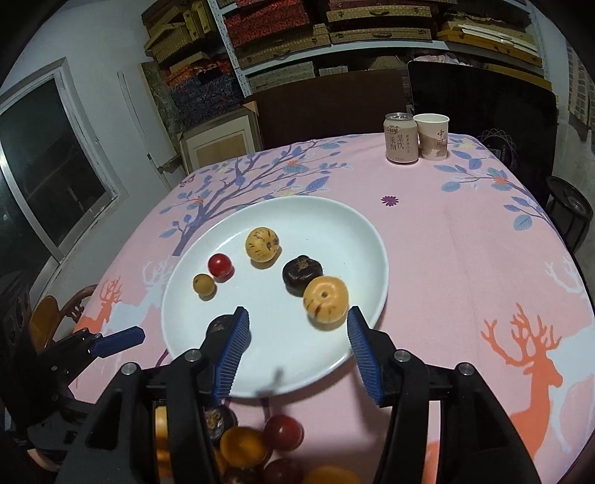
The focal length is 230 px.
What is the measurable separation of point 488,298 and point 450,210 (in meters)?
0.142

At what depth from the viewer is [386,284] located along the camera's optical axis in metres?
0.182

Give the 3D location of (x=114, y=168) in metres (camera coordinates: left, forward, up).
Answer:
(1.119, 0.979, 0.522)

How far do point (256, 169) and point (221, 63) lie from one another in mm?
1361

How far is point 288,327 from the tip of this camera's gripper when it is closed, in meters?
0.089

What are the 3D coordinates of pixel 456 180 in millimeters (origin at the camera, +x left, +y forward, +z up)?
(-262, 301, 122)

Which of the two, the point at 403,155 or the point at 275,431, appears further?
the point at 403,155

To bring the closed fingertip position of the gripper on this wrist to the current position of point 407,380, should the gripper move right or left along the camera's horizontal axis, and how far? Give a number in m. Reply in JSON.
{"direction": "right", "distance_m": 0.035}

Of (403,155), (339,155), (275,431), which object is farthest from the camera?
(339,155)

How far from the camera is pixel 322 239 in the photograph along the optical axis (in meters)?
0.278

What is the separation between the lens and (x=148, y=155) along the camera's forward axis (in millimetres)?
1191

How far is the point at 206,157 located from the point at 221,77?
0.562m

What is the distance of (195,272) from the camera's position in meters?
0.284

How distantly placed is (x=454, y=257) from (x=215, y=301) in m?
0.282

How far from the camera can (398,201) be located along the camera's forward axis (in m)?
0.307

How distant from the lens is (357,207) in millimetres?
320

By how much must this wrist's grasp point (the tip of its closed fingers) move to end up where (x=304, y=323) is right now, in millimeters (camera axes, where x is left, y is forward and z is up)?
(-4, 80, -29)

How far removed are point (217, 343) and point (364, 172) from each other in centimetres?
38.3

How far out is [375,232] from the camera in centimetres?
22.6

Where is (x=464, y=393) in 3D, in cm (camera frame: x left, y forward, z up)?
(-5.7, 5.2, -4.8)

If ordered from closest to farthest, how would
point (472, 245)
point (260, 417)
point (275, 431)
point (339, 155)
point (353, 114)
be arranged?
point (275, 431) < point (260, 417) < point (472, 245) < point (339, 155) < point (353, 114)

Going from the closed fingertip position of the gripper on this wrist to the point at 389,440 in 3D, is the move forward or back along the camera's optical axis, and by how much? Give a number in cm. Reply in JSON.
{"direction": "back", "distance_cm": 8.7}

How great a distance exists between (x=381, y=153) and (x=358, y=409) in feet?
1.463

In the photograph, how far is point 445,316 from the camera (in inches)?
6.93

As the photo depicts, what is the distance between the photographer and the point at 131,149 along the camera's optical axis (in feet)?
3.468

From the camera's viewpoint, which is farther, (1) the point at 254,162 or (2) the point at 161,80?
(2) the point at 161,80
